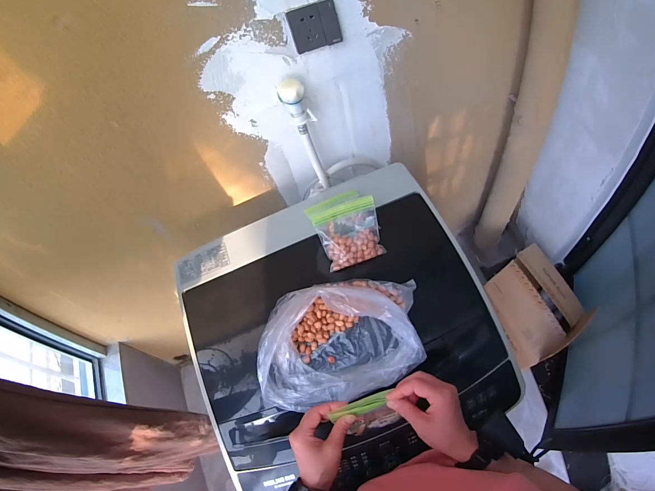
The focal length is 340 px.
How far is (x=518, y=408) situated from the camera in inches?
46.09

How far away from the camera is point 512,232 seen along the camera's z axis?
1.348m

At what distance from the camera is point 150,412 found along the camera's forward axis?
43.0cm

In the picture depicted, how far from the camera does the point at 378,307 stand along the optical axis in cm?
50.5

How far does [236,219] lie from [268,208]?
0.280 feet

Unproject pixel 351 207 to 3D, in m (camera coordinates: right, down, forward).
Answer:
(0.042, -0.065, 0.597)

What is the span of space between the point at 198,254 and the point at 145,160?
0.733 ft

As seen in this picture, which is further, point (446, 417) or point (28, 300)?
point (28, 300)

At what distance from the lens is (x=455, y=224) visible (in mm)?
1368

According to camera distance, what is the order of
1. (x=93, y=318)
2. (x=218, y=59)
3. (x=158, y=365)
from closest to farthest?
(x=218, y=59) < (x=93, y=318) < (x=158, y=365)

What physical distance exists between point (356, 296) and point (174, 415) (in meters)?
0.374

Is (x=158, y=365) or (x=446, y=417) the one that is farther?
(x=158, y=365)

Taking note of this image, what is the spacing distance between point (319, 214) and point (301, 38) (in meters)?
0.317

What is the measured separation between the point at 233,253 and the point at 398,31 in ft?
1.847

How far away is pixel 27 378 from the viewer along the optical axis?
3.240ft

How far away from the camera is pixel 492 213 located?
47.62 inches

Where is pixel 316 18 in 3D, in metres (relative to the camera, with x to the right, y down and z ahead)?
(-0.005, -0.386, 0.494)

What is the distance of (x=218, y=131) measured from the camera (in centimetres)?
61.2

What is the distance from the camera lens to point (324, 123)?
2.318ft

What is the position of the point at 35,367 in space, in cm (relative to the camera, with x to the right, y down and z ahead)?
(-128.3, 55.6, 104.3)

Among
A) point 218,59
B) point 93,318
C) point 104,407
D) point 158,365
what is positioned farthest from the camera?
point 158,365

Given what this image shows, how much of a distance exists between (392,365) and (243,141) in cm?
50.6

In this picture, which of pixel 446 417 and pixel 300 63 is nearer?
pixel 446 417
